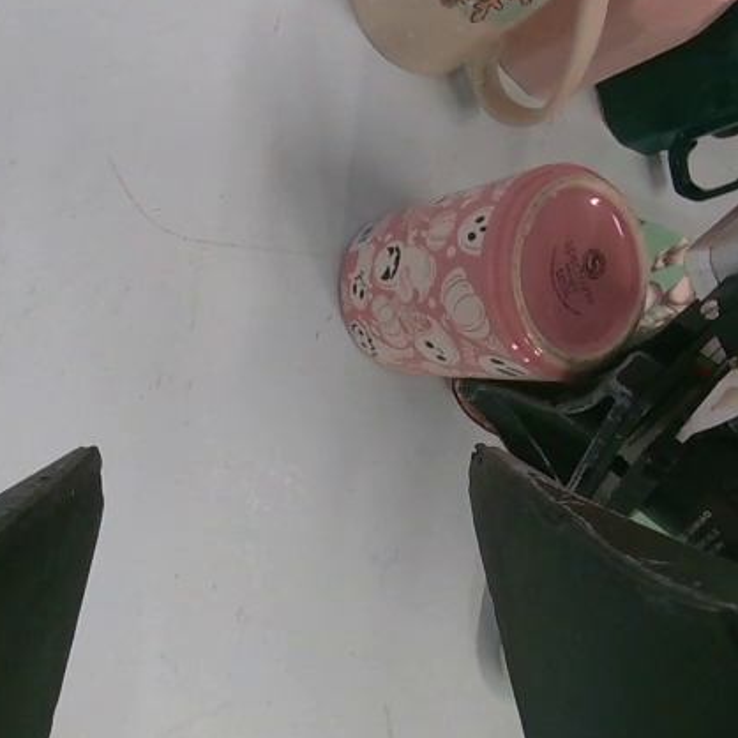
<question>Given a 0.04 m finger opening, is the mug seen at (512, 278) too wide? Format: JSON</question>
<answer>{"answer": true}</answer>
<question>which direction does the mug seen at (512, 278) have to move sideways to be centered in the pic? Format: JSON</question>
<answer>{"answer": "left"}</answer>
